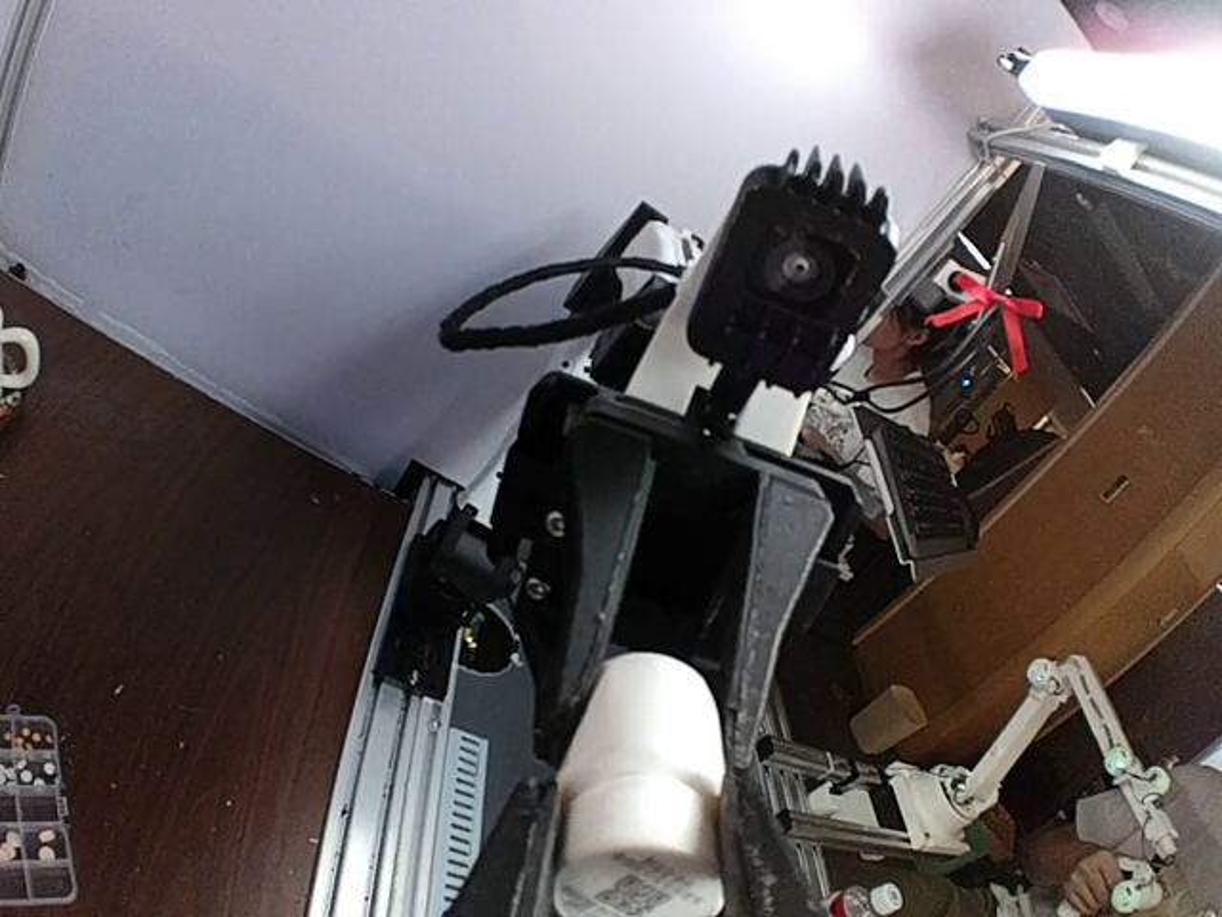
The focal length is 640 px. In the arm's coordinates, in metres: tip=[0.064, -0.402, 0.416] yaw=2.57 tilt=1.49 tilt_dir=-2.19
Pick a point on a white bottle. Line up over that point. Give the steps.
White bottle: at (642, 772)
Spot straight below the gripper: (635, 810)
Error right in the picture: about -0.005 m
Error up in the picture: about 0.000 m
Picture right, in the arm's axes = (cos(yaw), sin(yaw)) = (cos(2.57), sin(2.57)) = (-0.841, 0.541)
Picture up, in the arm's axes = (-sin(yaw), cos(yaw)) = (-0.541, -0.841)
Move = error right * picture right + error up * picture up = -0.005 * (-0.841, 0.541) + 0.000 * (-0.541, -0.841) = (0.004, -0.003) m
New position = tip + move = (0.064, -0.402) + (0.004, -0.003) = (0.068, -0.405) m
Length of the move = sqrt(0.004^2 + (-0.003)^2) = 0.005 m
Lined up to begin with (within 0.02 m)? 0.005 < 0.02, so yes
